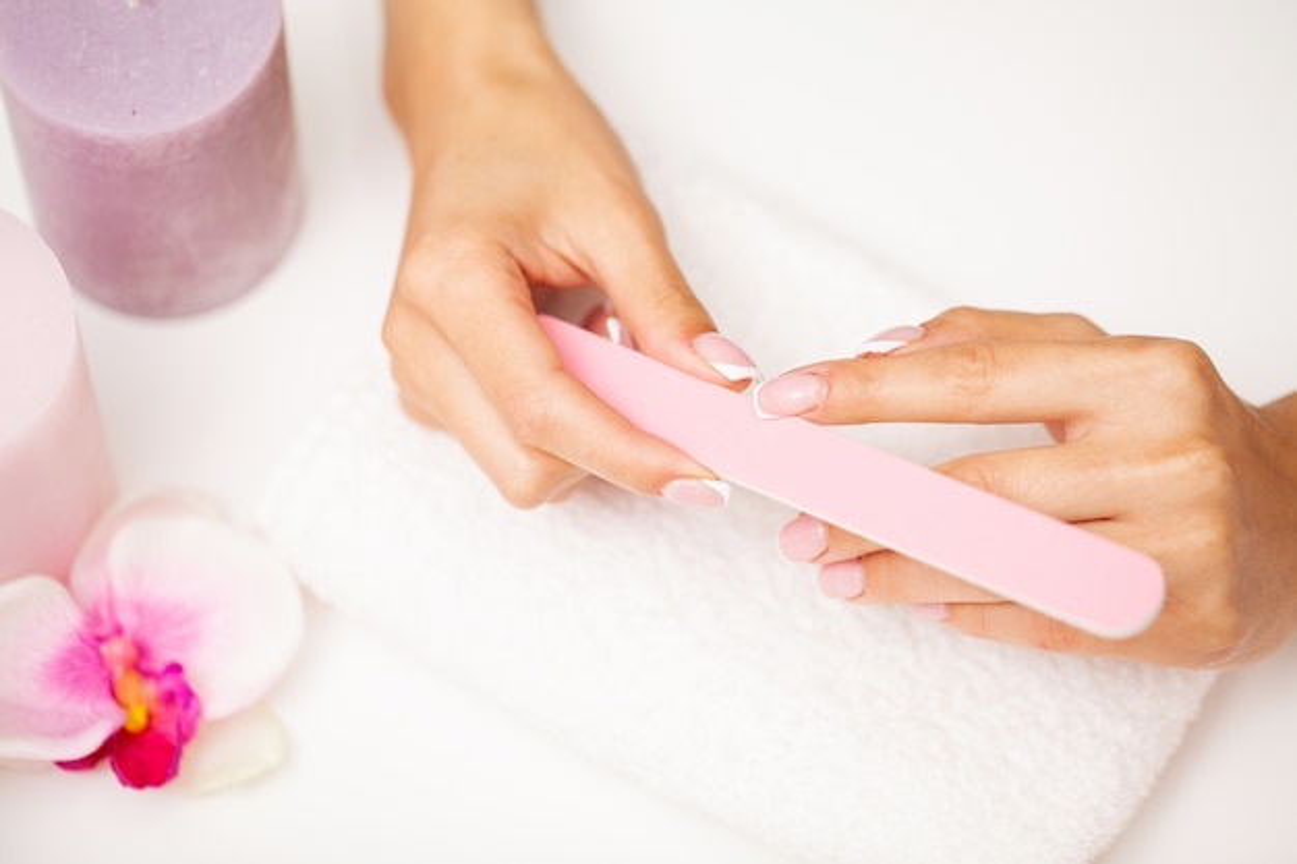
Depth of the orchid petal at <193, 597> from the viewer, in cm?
50cm
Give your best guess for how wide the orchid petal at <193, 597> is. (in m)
0.05m
